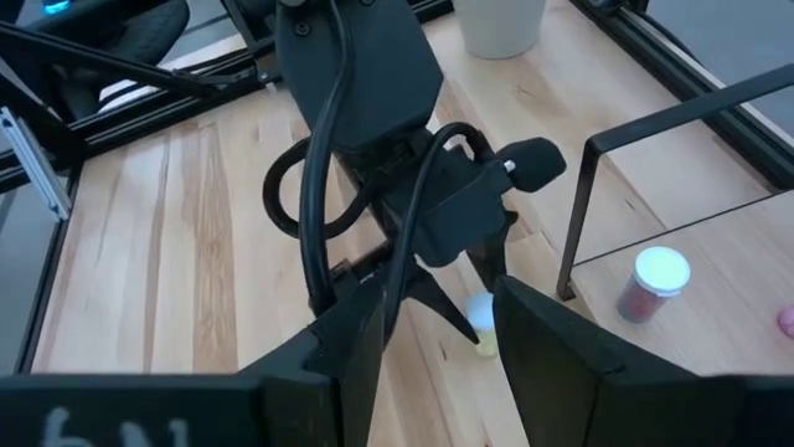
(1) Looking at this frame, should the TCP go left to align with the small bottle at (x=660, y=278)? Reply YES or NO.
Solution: NO
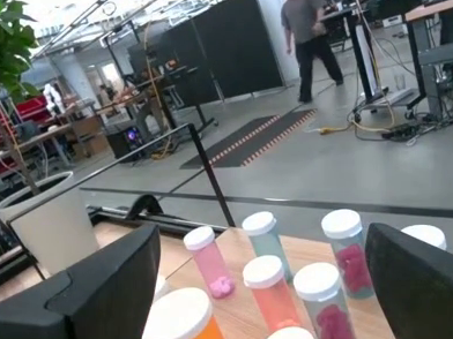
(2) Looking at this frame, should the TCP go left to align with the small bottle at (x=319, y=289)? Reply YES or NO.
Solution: NO
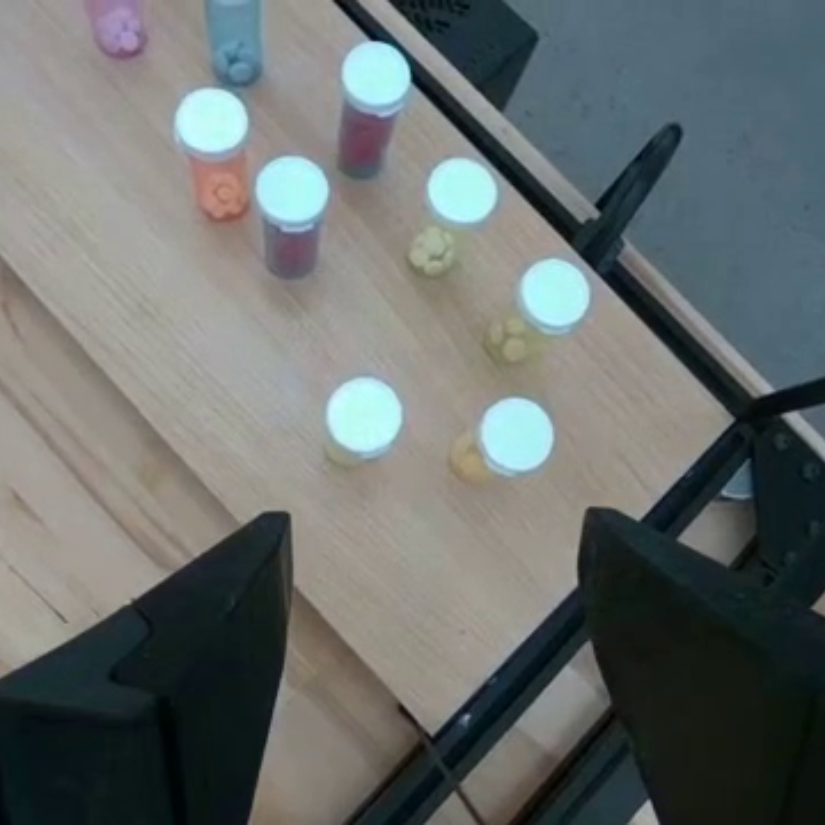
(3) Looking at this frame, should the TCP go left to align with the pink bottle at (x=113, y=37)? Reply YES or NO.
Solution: YES
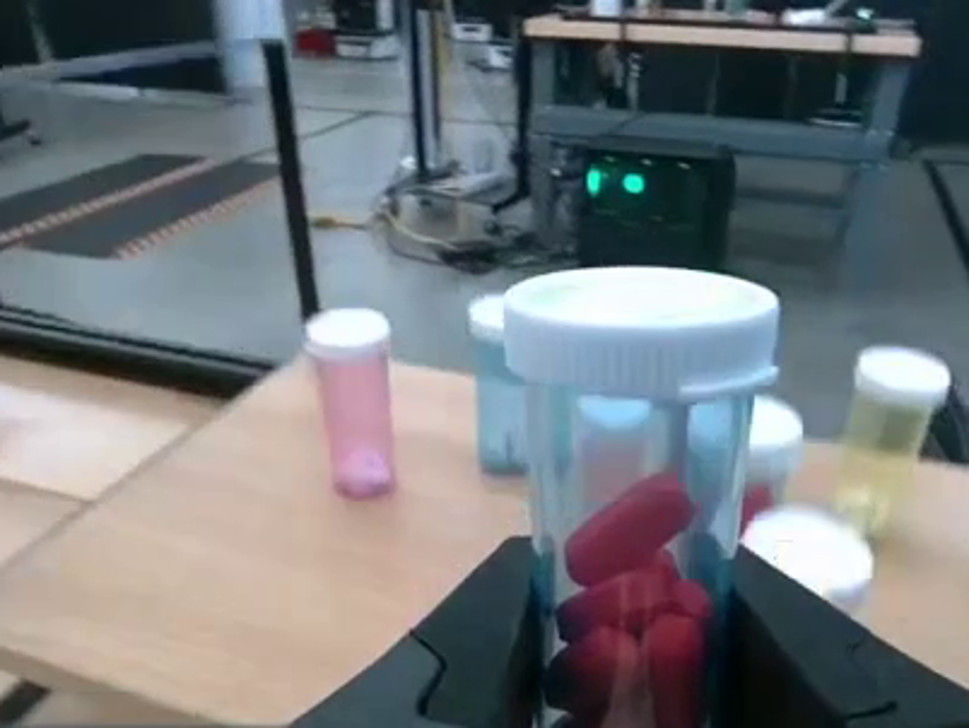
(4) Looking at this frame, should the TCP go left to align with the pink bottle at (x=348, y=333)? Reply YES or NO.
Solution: YES
